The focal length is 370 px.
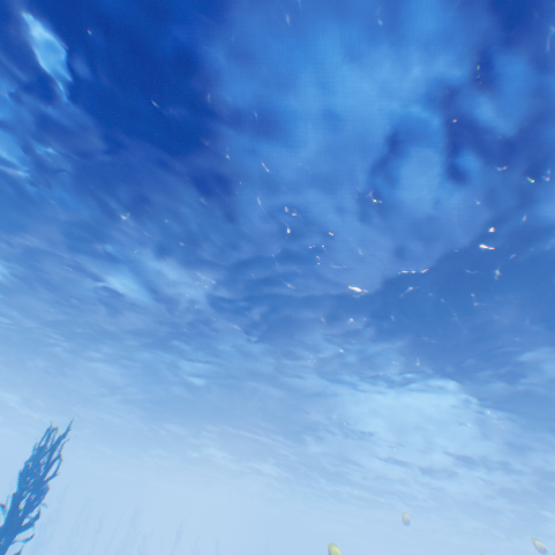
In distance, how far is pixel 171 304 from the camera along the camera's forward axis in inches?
537

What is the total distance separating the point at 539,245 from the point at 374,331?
5.48 meters

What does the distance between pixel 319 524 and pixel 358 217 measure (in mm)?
64921

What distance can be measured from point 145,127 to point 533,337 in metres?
12.0

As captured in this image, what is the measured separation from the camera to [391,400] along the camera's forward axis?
1694cm

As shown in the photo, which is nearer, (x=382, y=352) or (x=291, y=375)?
(x=382, y=352)

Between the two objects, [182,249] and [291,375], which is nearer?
[182,249]

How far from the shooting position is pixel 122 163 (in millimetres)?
8629

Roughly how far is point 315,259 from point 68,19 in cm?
748

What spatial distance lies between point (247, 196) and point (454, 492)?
28.4 meters

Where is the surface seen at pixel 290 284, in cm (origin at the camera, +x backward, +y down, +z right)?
(-1137, 19, 35)

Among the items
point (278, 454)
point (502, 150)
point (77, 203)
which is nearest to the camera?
point (502, 150)

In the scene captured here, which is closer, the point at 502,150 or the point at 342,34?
the point at 342,34

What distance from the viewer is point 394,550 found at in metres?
68.2

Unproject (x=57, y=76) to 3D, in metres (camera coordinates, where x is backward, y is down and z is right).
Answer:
(-7.10, -4.11, -4.51)

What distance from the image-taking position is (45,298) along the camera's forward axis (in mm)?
15192

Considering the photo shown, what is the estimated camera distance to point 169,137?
309 inches

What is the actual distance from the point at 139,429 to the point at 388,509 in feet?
83.0

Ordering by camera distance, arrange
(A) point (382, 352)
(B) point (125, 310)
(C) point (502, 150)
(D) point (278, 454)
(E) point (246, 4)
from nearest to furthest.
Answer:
(E) point (246, 4) < (C) point (502, 150) < (A) point (382, 352) < (B) point (125, 310) < (D) point (278, 454)

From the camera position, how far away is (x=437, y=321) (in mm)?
11556

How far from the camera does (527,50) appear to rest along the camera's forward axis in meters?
5.62

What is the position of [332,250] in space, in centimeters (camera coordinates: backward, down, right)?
(-986, -73, 144)

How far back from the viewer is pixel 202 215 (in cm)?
960
